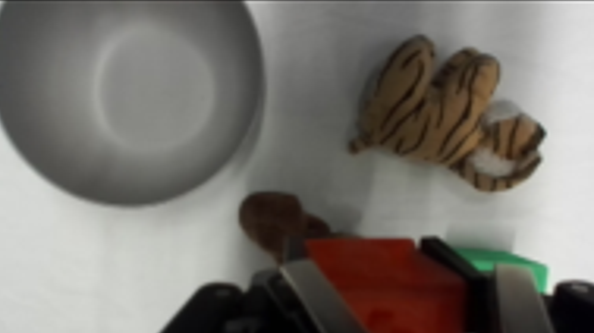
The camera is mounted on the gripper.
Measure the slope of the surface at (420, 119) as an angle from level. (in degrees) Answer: 27
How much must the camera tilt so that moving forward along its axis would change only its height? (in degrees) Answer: 3
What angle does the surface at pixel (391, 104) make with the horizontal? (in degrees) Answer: 50
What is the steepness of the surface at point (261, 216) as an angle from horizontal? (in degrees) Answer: 38
